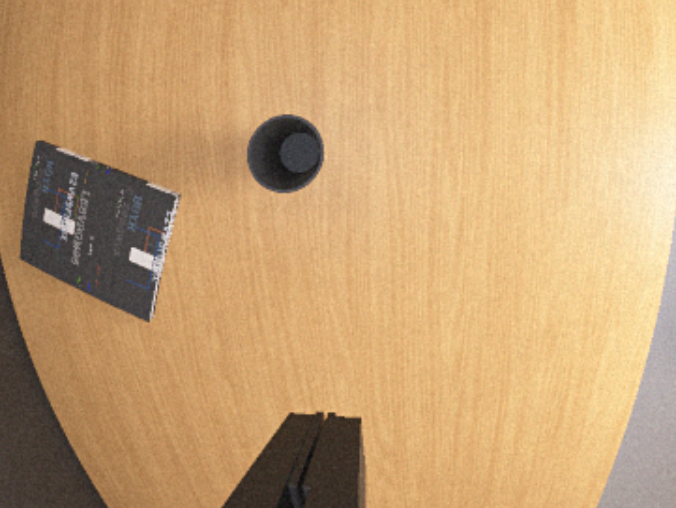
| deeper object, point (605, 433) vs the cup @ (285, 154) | point (605, 433) |
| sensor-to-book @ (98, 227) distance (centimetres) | 45.1 |
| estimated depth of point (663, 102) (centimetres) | 37.4 |
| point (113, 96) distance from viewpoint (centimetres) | 42.2 |
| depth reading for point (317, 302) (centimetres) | 47.4 |
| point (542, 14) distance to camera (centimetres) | 36.7 |
